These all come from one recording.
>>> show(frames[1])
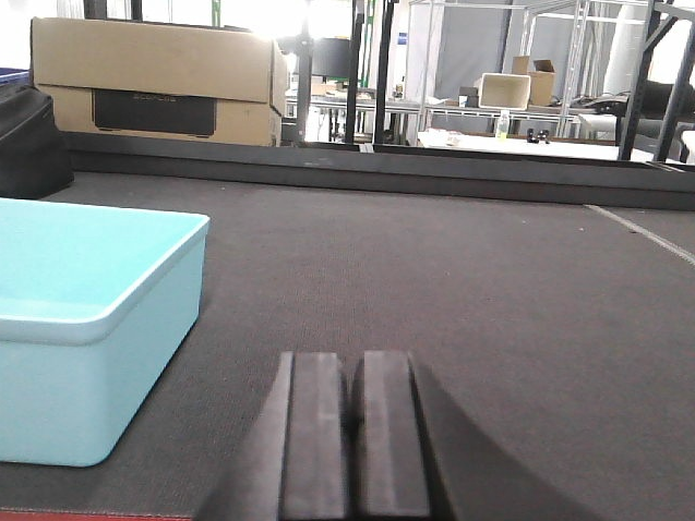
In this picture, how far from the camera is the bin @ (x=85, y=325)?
~11.8 in.
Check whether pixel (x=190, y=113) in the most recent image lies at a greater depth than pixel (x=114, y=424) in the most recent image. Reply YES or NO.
YES.
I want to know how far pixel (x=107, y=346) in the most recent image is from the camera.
~12.4 in.
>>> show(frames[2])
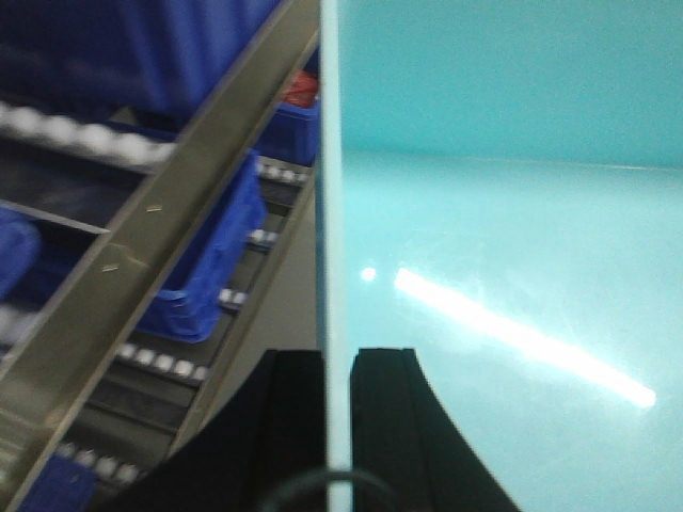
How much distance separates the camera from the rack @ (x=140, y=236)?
~15.2 in.
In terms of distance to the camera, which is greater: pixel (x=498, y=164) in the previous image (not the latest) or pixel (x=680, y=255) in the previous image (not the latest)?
Pixel (x=498, y=164) in the previous image (not the latest).
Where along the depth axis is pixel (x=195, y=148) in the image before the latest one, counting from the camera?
~41.7 in.
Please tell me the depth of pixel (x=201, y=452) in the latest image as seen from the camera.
~3.1 in.
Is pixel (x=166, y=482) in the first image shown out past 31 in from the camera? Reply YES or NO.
NO.
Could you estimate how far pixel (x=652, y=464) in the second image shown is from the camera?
~7.6 in.
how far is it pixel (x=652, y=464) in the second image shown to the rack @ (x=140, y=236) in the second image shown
~13.0 in.
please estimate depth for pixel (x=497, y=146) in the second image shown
~9.1 in.
